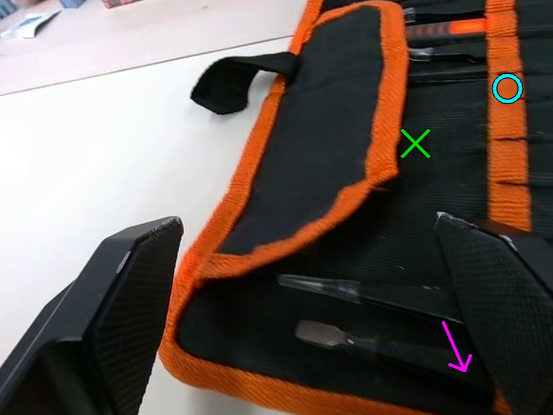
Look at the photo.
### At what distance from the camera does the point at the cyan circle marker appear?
131 millimetres

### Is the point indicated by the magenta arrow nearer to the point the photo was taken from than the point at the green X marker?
yes

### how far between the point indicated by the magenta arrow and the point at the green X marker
75 millimetres

